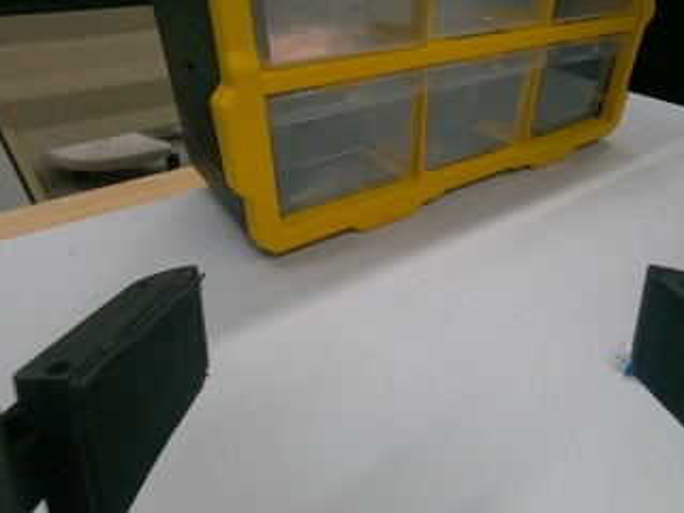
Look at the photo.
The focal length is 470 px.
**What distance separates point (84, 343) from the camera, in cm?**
Its depth is about 6.2 cm.

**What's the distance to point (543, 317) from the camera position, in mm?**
About 260 mm from the camera.

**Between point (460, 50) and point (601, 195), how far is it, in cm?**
17.3 cm

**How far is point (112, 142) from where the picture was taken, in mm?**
Point (112, 142) sits about 1272 mm away.

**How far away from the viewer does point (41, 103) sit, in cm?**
115.6 cm from the camera.

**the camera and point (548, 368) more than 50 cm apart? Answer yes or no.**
No.

